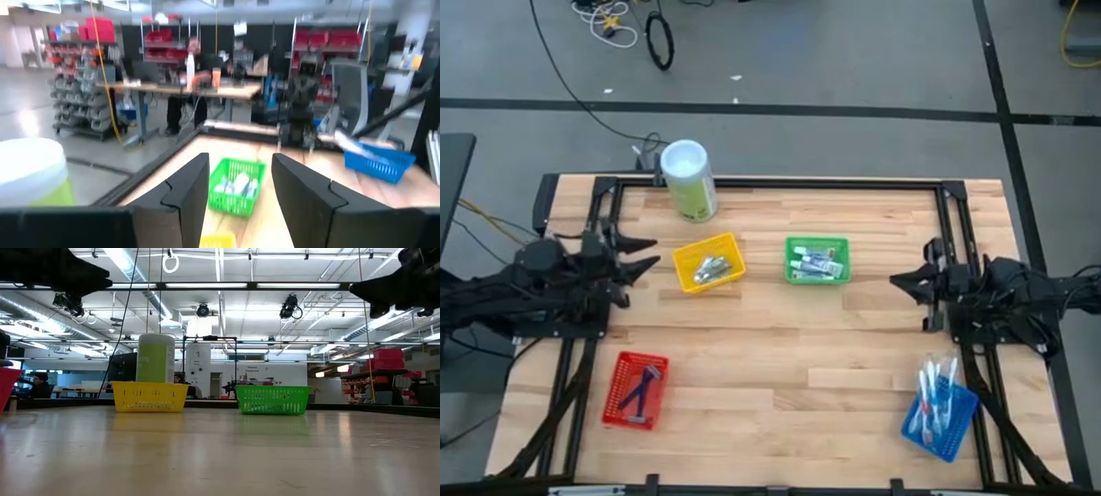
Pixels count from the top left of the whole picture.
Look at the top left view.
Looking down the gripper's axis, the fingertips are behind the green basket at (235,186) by 33 cm.
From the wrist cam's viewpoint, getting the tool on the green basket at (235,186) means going down.
